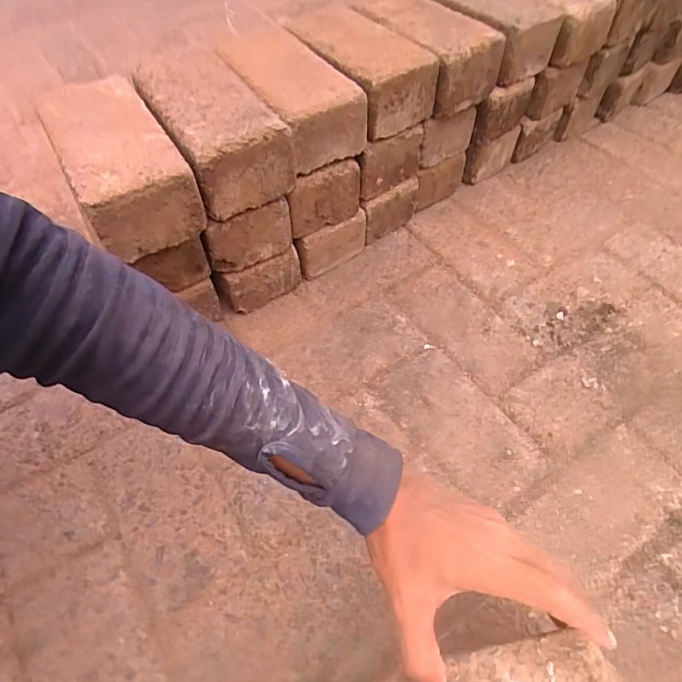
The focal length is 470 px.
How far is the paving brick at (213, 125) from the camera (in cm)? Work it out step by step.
Edge pixels: (176, 49), (265, 205)
Real size ~ 20.2 cm
Apparent size = sqrt((265 - 176)**2 + (205 - 49)**2) = 180 px
Depth = focal length * real size / apparent size = 470 * 20.2 / 180 = 52.7 cm
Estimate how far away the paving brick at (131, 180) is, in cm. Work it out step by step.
Edge pixels: (74, 83), (158, 252)
Real size ~ 19.7 cm
Apparent size = sqrt((158 - 74)**2 + (252 - 83)**2) = 189 px
Depth = focal length * real size / apparent size = 470 * 19.7 / 189 = 49.0 cm
